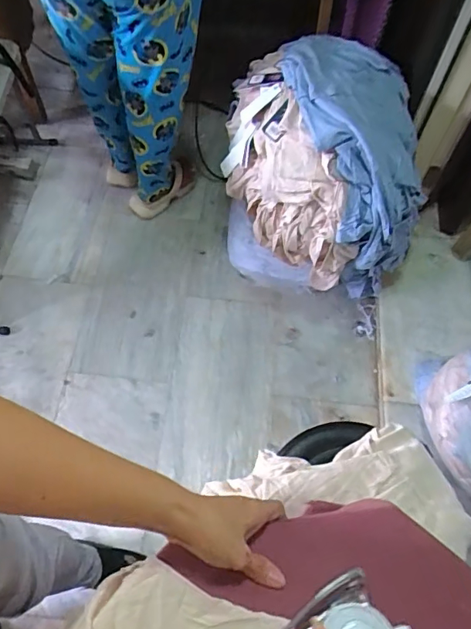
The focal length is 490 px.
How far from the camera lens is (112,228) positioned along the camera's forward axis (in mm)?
1647

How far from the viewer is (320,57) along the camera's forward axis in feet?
4.020

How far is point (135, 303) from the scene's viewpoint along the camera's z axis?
1534 mm

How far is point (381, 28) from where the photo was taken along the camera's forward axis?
135.8 centimetres

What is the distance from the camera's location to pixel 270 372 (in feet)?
4.806

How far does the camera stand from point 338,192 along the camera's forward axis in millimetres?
1160

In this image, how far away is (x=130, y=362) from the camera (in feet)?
4.722

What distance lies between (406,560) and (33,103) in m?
1.792

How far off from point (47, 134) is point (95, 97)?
23.31 inches

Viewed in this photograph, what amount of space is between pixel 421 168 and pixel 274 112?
1.890 ft

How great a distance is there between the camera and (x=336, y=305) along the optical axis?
1.563 meters

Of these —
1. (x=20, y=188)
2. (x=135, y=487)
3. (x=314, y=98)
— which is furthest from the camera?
(x=20, y=188)

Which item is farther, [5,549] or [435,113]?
[435,113]

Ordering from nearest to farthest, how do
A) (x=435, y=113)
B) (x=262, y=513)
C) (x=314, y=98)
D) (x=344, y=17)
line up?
(x=262, y=513)
(x=314, y=98)
(x=435, y=113)
(x=344, y=17)

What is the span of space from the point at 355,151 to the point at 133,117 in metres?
0.613

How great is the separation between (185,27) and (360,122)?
463 millimetres

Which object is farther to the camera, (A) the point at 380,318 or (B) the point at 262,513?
(A) the point at 380,318

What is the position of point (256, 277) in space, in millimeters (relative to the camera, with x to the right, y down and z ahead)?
(68, -117, 1576)

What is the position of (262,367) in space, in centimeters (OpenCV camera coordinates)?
(8.2, 15.8, 147.1)

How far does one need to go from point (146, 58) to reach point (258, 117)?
0.307 meters

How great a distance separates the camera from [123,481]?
390 mm

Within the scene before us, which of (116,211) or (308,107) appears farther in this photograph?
(116,211)

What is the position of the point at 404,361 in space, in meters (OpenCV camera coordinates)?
(0.477, 0.131, 1.387)
